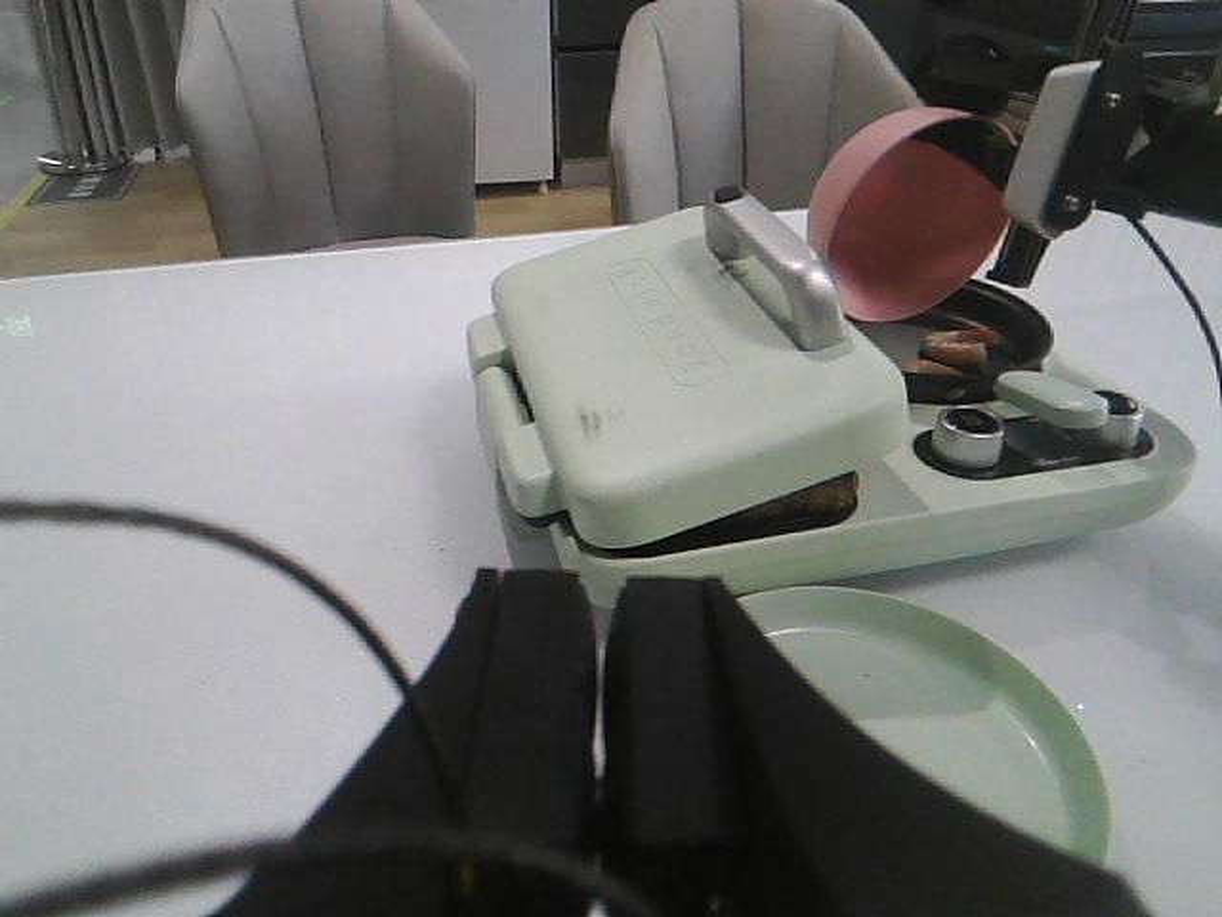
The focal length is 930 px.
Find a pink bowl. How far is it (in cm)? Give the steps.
Pixel: (905, 220)
Endpoints: (900, 317), (915, 107)
Size in pixels = √((915 - 900)² + (317 - 107)²) = 211 px
Actual size ≈ 13.0 cm
Depth = focal length × actual size / size in pixels = 930 × 13.0 / 211 = 57.3 cm
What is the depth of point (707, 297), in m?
0.50
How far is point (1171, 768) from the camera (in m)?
0.39
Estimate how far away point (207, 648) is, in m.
0.45
